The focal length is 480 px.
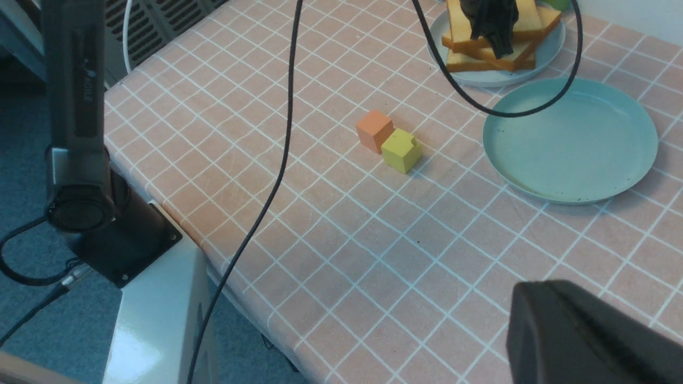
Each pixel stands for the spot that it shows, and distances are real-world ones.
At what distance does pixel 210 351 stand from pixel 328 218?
241 mm

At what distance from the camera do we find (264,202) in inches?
24.67

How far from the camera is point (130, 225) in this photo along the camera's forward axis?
0.549m

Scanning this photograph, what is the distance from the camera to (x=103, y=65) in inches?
17.15

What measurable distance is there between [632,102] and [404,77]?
11.52 inches

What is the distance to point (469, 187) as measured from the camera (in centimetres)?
57.4

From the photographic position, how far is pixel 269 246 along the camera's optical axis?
0.587m

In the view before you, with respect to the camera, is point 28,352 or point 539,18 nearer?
point 539,18

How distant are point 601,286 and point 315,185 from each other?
1.126 ft

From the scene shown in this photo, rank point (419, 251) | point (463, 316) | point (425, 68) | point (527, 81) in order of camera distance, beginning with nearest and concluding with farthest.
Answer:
point (463, 316) → point (419, 251) → point (527, 81) → point (425, 68)

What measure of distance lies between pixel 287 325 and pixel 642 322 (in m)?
0.348

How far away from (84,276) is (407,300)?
388mm

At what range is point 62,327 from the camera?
1497 millimetres

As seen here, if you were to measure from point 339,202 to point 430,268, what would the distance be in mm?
145

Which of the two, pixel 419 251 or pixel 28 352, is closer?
pixel 419 251

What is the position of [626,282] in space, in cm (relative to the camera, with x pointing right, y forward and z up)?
(26.9, 47.6, -8.1)

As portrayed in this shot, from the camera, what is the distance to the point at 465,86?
26.23 inches

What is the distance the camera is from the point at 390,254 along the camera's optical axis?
0.546 meters

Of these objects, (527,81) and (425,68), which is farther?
(425,68)

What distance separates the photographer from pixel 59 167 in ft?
1.516

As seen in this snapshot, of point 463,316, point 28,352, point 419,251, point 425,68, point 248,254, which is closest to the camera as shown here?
point 463,316

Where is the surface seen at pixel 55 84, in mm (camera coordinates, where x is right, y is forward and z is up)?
(-259, 425, 102)

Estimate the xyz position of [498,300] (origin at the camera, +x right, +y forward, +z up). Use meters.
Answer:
(0.149, 0.492, -0.101)
